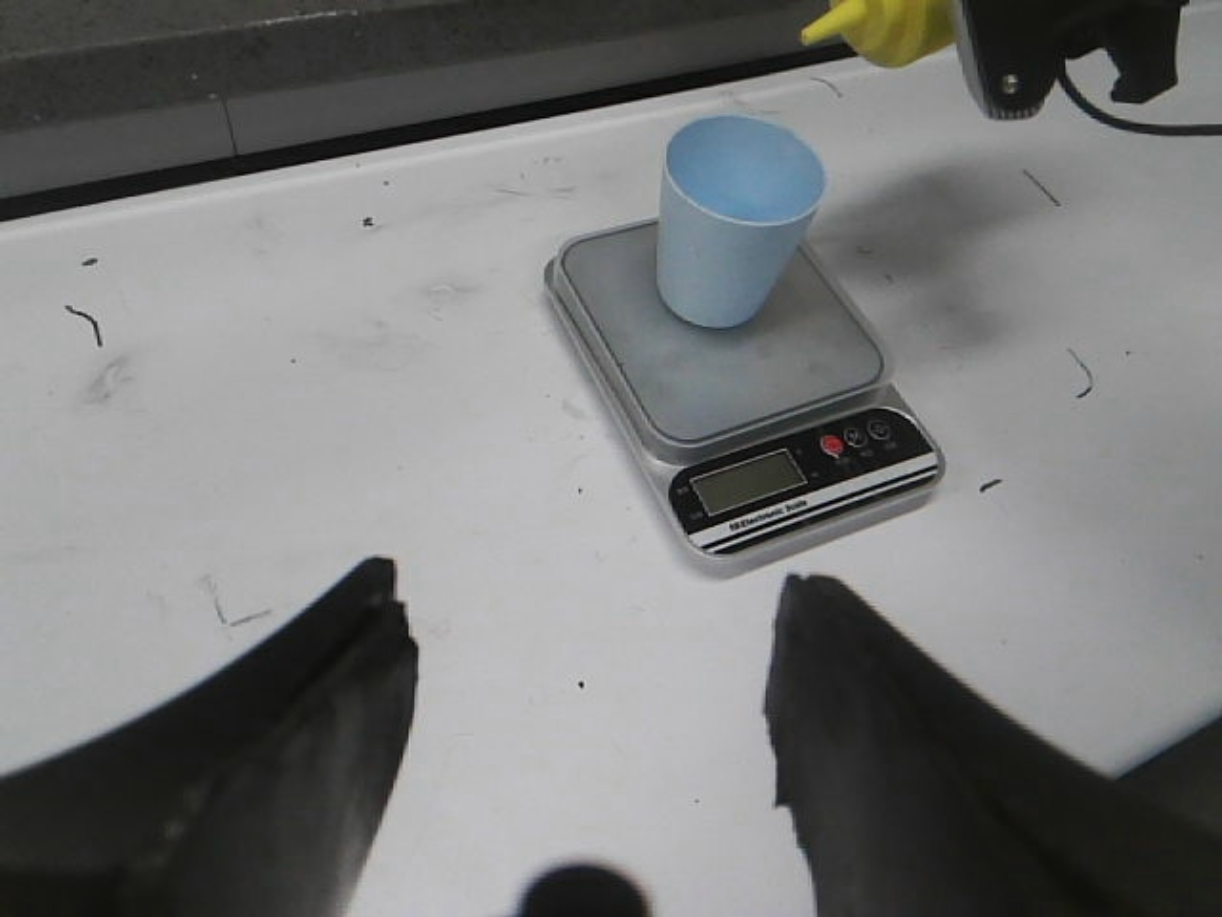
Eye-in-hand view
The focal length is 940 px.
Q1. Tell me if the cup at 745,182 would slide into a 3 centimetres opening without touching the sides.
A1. Nope

